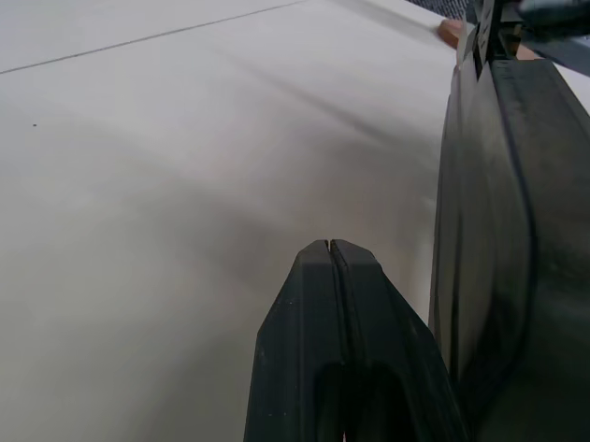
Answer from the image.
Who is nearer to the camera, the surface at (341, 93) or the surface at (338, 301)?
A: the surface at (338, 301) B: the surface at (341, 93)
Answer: A
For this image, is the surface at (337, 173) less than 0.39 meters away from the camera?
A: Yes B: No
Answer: A
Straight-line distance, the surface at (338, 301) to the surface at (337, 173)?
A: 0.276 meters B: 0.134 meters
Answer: B
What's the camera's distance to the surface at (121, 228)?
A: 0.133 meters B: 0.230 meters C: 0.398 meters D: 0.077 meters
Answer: A
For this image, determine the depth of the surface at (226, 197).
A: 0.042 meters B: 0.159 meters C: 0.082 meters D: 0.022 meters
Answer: B
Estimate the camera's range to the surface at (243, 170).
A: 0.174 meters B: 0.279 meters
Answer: A
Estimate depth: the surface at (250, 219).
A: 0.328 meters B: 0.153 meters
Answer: B
